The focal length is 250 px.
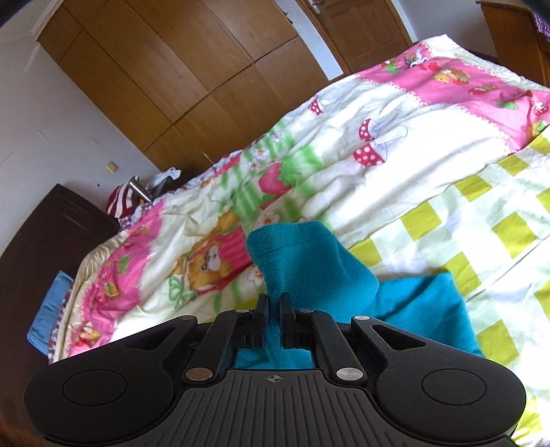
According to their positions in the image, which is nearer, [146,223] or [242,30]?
[146,223]

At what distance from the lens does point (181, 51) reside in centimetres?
147.5

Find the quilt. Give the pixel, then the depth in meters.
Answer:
(395, 165), 0.406 meters

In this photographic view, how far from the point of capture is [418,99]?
495 mm

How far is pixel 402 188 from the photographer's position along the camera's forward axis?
1.291ft

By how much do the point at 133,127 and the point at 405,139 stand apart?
2.208m

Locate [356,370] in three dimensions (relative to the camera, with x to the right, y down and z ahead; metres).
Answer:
(0.021, 0.034, 0.058)

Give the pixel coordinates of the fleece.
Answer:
(309, 261)

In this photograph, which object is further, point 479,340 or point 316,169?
point 316,169

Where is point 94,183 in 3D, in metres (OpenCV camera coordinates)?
(-1.248, -0.371, 1.441)

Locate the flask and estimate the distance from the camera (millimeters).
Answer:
(139, 191), 1392 millimeters

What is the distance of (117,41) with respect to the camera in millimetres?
1305

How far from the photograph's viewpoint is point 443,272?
277 millimetres

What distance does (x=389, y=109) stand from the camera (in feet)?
1.766

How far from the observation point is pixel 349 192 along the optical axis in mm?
446

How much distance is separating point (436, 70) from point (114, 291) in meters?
1.338

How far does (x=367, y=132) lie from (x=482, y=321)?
467 millimetres

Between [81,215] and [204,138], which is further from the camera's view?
[204,138]

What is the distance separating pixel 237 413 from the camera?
1.74 inches

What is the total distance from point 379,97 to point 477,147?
0.374m
